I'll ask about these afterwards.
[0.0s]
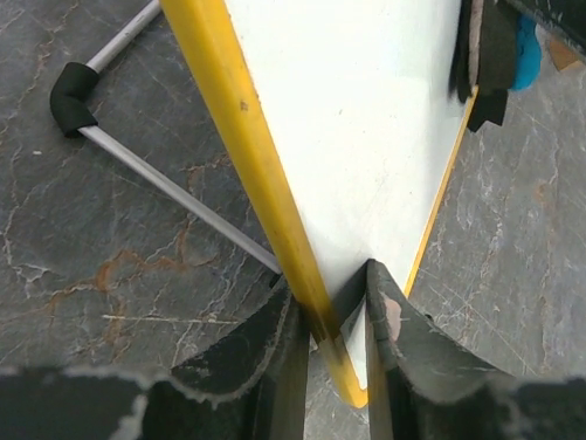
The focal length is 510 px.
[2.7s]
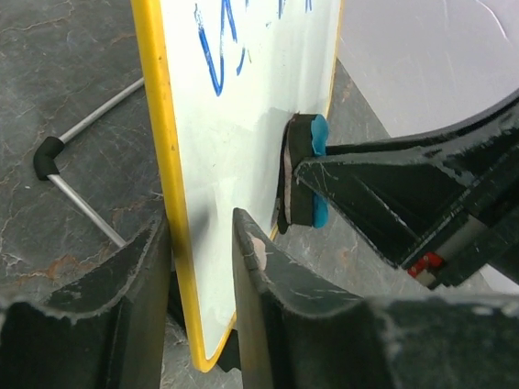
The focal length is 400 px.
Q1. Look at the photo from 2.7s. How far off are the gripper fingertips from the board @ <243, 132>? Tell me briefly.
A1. Distance from the fingertips to the board @ <243, 132>: 4.4cm.

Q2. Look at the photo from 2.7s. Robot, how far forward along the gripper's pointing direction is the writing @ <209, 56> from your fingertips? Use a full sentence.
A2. The forward distance from the fingertips along the tool axis to the writing @ <209, 56> is 2.5cm.

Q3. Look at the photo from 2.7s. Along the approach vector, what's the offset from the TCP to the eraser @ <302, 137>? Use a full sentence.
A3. Along the gripper's pointing direction, the eraser @ <302, 137> lies ahead of the fingertips by 8.5cm.

